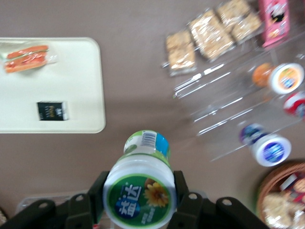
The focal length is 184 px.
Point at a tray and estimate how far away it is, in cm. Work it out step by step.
Location: (71, 80)
Edges: (52, 37), (52, 133)
Apparent size = 133 − 37 = 96 px
True size ≈ 27.3 cm
Depth = focal length × true size / apparent size = 184 × 27.3 / 96 = 52.3 cm
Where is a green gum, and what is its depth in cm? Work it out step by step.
Location: (140, 186)
Edges: (104, 183), (173, 177)
Apparent size = √((173 − 104)² + (183 − 177)²) = 69 px
True size ≈ 4.8 cm
Depth = focal length × true size / apparent size = 184 × 4.8 / 69 = 12.8 cm
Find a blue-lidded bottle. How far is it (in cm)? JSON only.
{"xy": [268, 149], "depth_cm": 32.1}
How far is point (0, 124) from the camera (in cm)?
54.9
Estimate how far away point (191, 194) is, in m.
0.105
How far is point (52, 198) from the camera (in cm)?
62.4
